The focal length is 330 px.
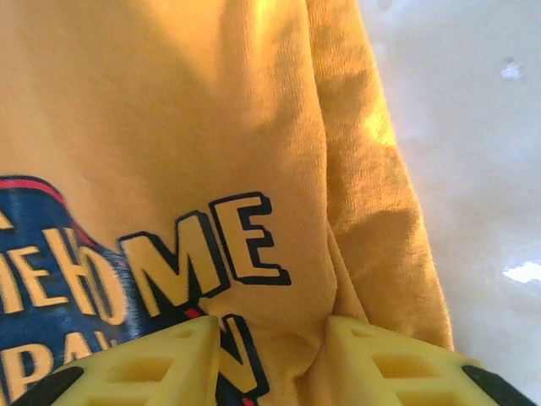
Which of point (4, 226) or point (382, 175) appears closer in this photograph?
point (382, 175)

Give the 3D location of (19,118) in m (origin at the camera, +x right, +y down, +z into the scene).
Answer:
(-0.079, -0.028, 0.103)

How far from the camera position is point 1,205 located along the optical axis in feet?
0.358

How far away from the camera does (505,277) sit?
90 mm

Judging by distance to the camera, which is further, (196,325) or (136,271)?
(136,271)

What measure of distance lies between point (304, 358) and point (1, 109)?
0.119m

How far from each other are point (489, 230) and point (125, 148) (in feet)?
0.348

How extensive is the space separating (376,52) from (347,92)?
0.055ft

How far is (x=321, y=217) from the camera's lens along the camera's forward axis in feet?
0.274

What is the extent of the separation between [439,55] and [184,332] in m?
0.094

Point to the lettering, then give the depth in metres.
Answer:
(204, 255), 0.096 metres

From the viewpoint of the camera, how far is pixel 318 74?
84 millimetres

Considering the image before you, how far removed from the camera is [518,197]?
8.6 centimetres

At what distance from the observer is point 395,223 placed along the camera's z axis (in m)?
0.085

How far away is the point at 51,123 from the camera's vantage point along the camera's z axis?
0.102 meters

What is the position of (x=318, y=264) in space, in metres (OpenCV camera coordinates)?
(0.012, 0.015, 0.086)

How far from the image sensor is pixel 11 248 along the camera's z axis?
4.37 inches
